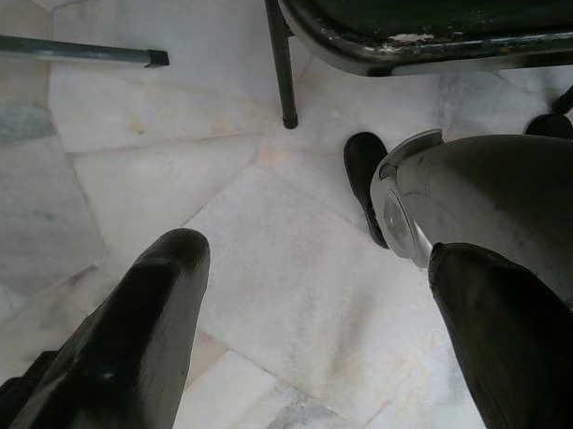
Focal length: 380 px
Seen from the camera, the spot at (186, 117) lies at a depth of 623mm.
The camera is separated from the spot at (53, 118) by 641mm.
Of the spot at (75, 215) and the spot at (151, 297), the one nearer the lens is the spot at (151, 297).
The marble floor near (265, 269) lies at roughly 657mm from the camera.
The Euclidean distance from the marble floor near (265, 269) to the spot at (186, 117) measures 287mm.
The spot at (332, 144) appears at a camera distance of 612mm.
The distance from the spot at (332, 144) to the spot at (151, 297) is 569mm.
Going straight from the spot at (53, 118) to the spot at (75, 215) covers 169mm.
